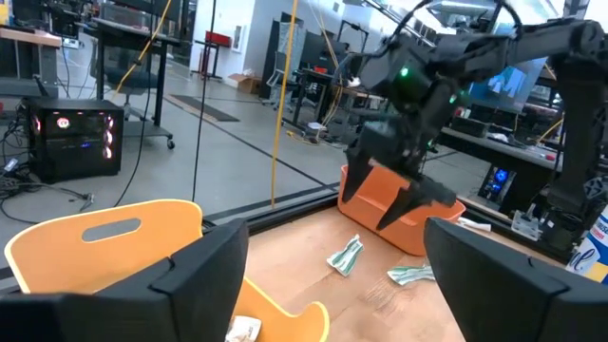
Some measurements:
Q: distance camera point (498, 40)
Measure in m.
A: I'd say 0.368 m.
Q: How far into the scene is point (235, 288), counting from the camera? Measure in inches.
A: Roughly 3.6 in.
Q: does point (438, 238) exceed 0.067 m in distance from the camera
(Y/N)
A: Y.
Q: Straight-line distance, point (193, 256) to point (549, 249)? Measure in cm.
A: Just about 76.4 cm.
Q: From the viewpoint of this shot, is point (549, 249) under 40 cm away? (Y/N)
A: N.
